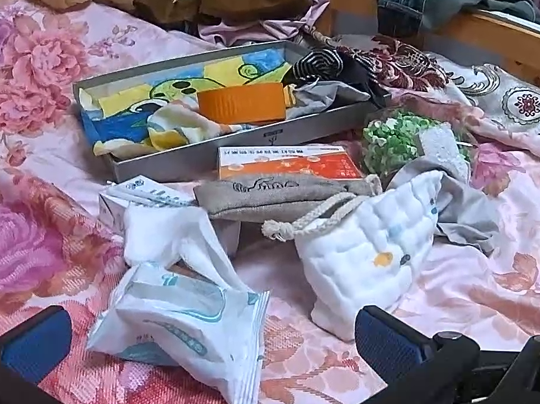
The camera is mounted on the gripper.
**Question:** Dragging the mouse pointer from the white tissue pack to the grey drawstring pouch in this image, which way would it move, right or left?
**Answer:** Right

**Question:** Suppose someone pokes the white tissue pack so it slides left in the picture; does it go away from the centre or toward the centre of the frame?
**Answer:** Away from the centre

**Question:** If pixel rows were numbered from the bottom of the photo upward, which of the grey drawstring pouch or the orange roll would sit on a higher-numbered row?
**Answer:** The orange roll

